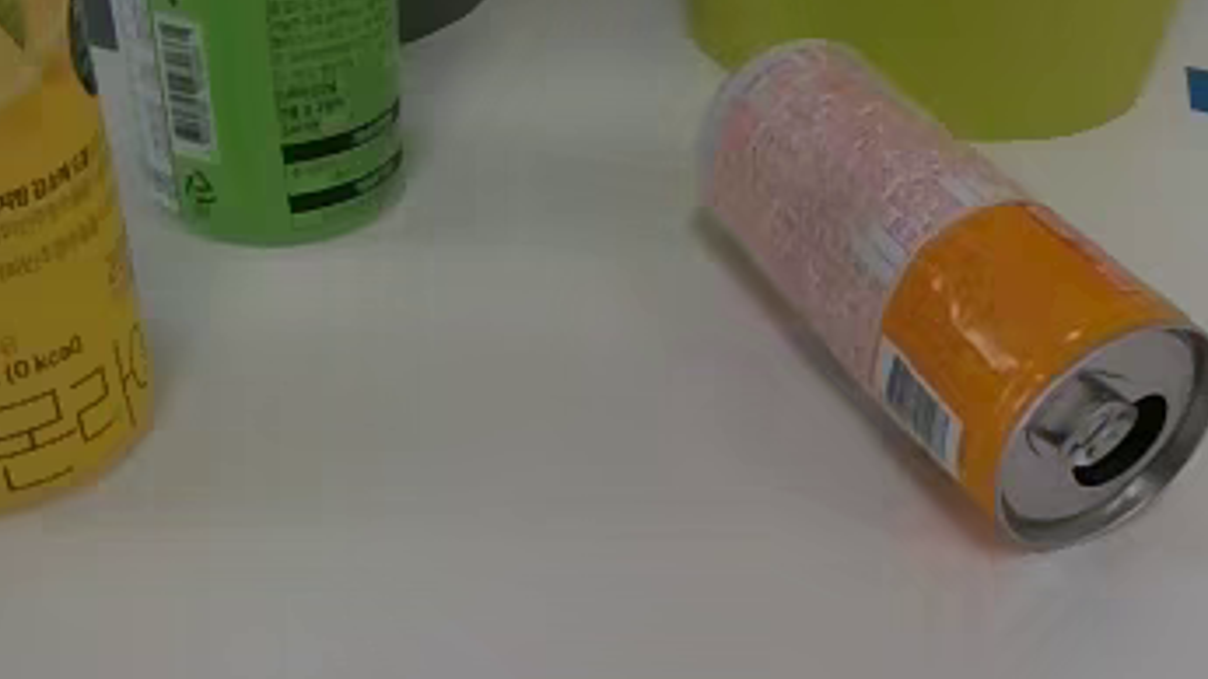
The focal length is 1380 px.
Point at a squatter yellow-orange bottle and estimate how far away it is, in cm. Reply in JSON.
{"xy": [5, 313], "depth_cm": 22.8}
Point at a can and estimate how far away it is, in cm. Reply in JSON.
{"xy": [1055, 390], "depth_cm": 24.3}
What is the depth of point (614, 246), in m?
0.346
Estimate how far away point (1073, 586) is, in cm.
26.7
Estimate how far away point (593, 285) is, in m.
0.332
